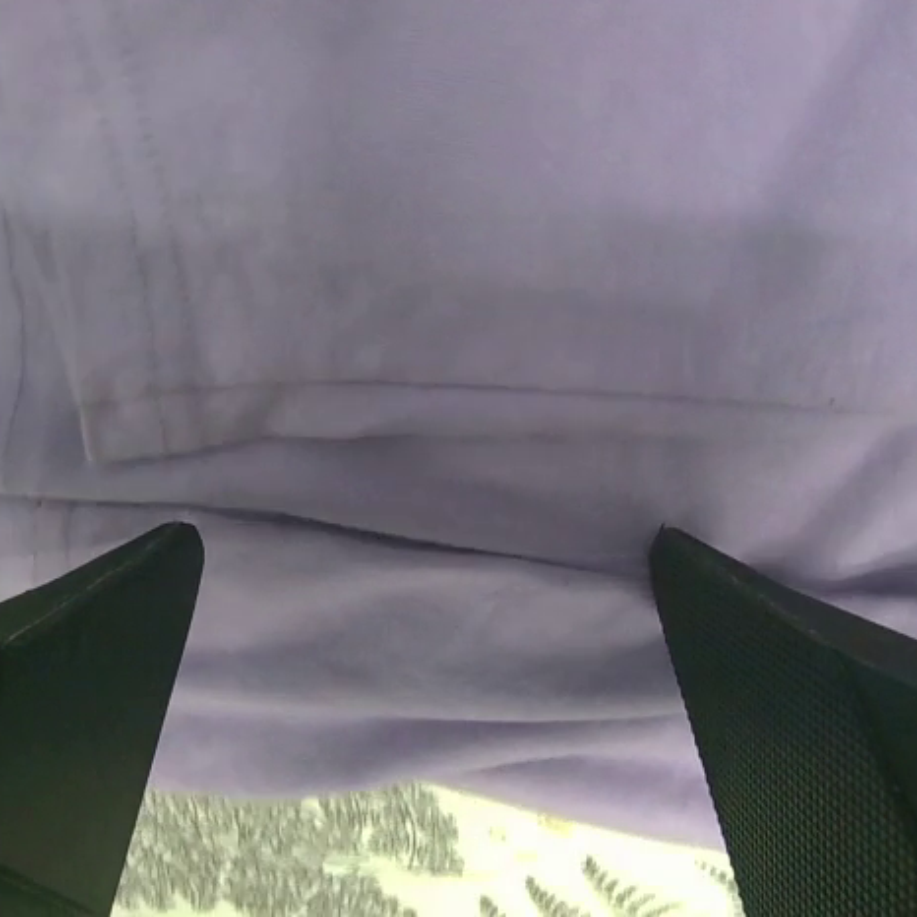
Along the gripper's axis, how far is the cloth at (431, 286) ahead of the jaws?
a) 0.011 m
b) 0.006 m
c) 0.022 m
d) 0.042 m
c) 0.022 m

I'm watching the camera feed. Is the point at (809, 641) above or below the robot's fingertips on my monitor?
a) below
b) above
a) below

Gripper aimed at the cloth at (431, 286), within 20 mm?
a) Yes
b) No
b) No

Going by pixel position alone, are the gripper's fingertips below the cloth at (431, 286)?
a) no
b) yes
b) yes

